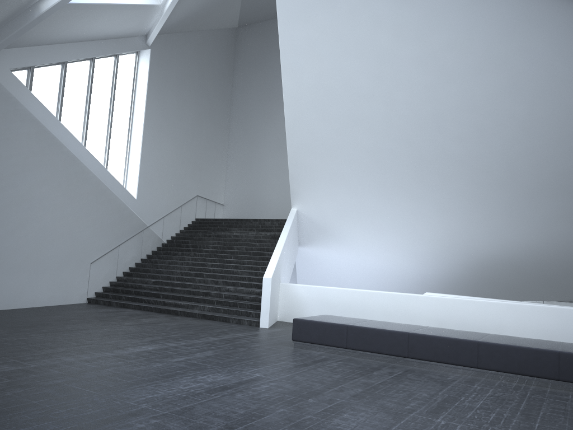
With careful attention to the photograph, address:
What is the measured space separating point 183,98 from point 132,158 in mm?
4493

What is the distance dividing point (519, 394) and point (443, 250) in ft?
29.2

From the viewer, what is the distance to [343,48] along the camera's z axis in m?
12.3

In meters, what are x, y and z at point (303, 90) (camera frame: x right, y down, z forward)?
(0.48, -3.53, 14.07)

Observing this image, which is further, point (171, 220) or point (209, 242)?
point (171, 220)

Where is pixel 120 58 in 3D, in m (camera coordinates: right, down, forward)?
(-6.13, -5.76, 18.27)

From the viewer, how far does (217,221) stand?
22.9 metres

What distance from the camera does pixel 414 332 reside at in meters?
8.68

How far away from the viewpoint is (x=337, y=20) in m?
11.9

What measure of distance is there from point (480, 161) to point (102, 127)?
1247cm

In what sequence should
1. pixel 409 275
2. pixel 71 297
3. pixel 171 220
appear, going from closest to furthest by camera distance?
pixel 71 297 → pixel 409 275 → pixel 171 220

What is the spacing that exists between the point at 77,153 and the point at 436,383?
1254 cm

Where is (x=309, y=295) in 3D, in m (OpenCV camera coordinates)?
(0.65, 2.26, 13.90)

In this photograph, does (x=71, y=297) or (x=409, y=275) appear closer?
(x=71, y=297)

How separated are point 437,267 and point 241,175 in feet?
43.2

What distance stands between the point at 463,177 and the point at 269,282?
5.80m

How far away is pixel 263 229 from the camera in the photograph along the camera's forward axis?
20204mm

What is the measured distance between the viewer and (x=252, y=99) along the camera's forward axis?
26.8m

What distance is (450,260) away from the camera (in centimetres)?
1571

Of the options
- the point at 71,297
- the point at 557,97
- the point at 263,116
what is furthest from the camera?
the point at 263,116

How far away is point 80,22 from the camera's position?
540 inches

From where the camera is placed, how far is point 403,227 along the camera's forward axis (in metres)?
15.8

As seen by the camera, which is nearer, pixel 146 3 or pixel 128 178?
pixel 146 3
